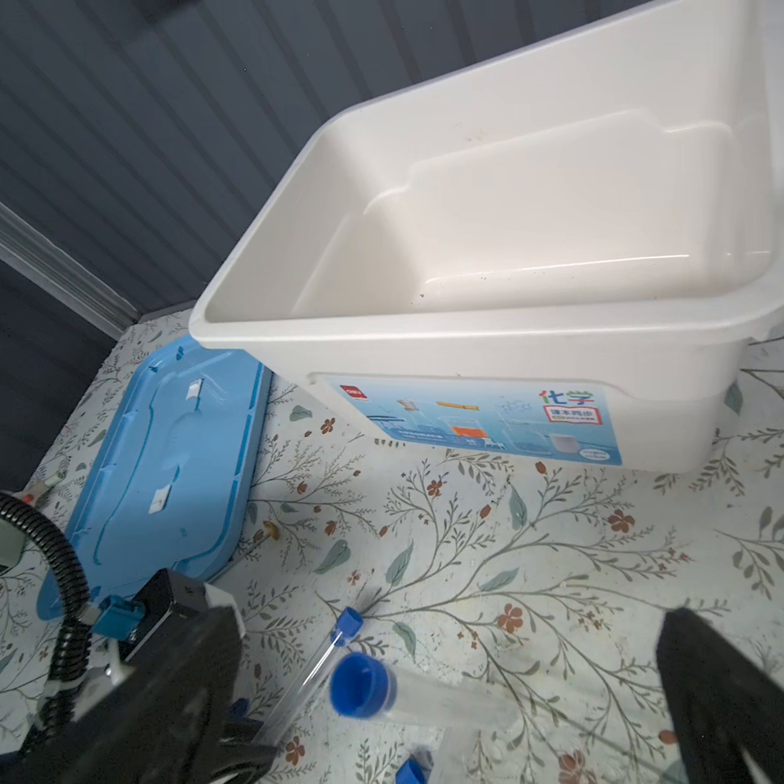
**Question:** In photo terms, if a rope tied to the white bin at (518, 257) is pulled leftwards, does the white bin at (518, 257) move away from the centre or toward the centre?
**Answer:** Toward the centre

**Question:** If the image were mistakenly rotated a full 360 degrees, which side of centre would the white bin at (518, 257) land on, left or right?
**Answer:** Right

